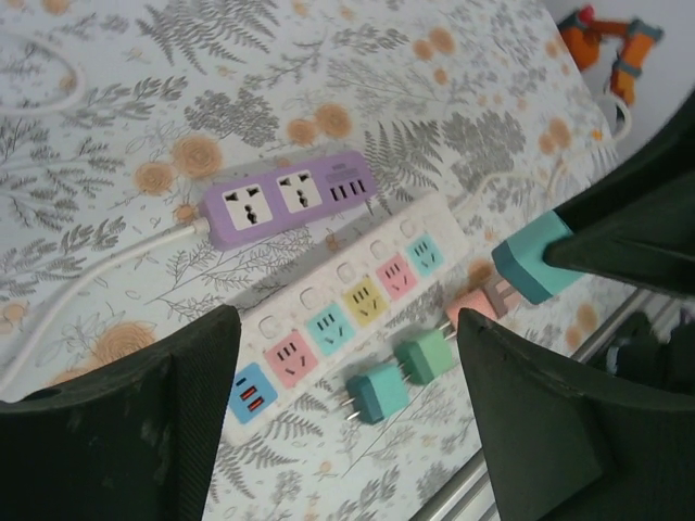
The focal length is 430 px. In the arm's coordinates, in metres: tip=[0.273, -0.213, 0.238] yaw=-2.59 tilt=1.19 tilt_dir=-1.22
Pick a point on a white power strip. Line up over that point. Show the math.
White power strip: pixel (300, 333)
Where the gripper would land: (229, 353)
Error right in the image ≈ 0.050 m
Error up in the image ≈ 0.015 m
Image right, in the arm's axes = (cos(yaw), sin(yaw)) = (cos(-2.59), sin(-2.59)) = (-0.852, -0.524)
Image up, in the arm's axes = (-sin(yaw), cos(yaw)) = (0.524, -0.852)
Move = error right * image right + error up * image up = 0.050 * (-0.852, -0.524) + 0.015 * (0.524, -0.852) = (-0.035, -0.039) m
New position = tip + move = (0.273, -0.213) + (-0.035, -0.039) = (0.238, -0.252) m
Distance to move = sqrt((-0.035)^2 + (-0.039)^2) = 0.052 m
Lined up to begin with (within 0.02 m)? 0.052 >= 0.02, so no
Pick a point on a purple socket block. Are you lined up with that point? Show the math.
Purple socket block: pixel (343, 178)
Where the gripper would land: (229, 353)
Error right in the image ≈ 0.087 m
Error up in the image ≈ 0.160 m
Image right, in the arm's axes = (cos(yaw), sin(yaw)) = (cos(-2.59), sin(-2.59)) = (-0.852, -0.524)
Image up, in the arm's axes = (-sin(yaw), cos(yaw)) = (0.524, -0.852)
Move = error right * image right + error up * image up = 0.087 * (-0.852, -0.524) + 0.160 * (0.524, -0.852) = (0.010, -0.182) m
New position = tip + move = (0.273, -0.213) + (0.010, -0.182) = (0.283, -0.395) m
Distance to move = sqrt(0.010^2 + (-0.182)^2) = 0.182 m
Lined up (within 0.02 m)? 0.182 >= 0.02, so no
